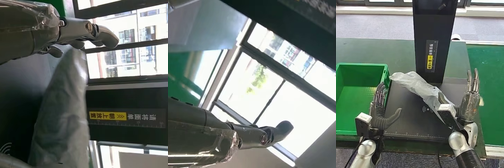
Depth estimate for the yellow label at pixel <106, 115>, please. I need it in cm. 35.6 cm.
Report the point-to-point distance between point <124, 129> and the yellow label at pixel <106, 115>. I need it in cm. 5.0 cm.
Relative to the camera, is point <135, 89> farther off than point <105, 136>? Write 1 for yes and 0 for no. 0
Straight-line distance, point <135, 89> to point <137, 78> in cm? 172.4 cm.
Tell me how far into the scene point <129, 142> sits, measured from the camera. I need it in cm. 35.5 cm.
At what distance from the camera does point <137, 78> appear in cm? 194.5 cm.
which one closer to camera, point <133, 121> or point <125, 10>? Point <133, 121>.
